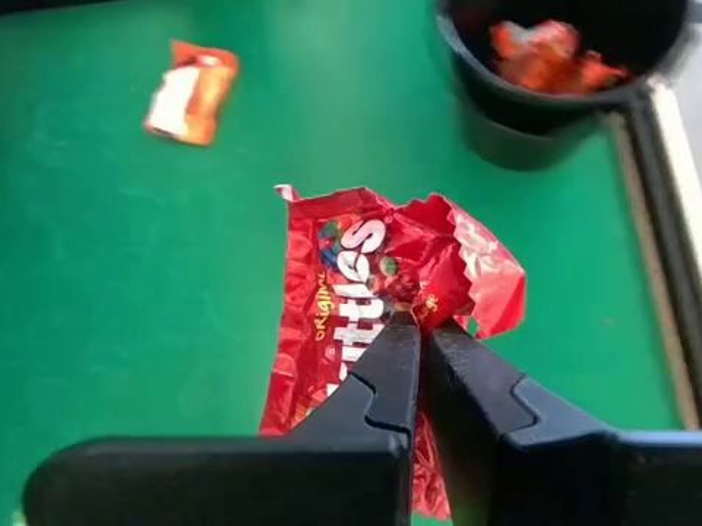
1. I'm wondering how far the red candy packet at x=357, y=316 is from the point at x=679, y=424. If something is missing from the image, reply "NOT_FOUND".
~29.8 centimeters.
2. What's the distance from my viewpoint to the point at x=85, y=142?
~42.7 centimeters.
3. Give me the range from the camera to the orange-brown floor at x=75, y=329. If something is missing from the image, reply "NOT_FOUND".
NOT_FOUND
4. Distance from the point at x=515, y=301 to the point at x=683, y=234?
~29.7 centimeters.
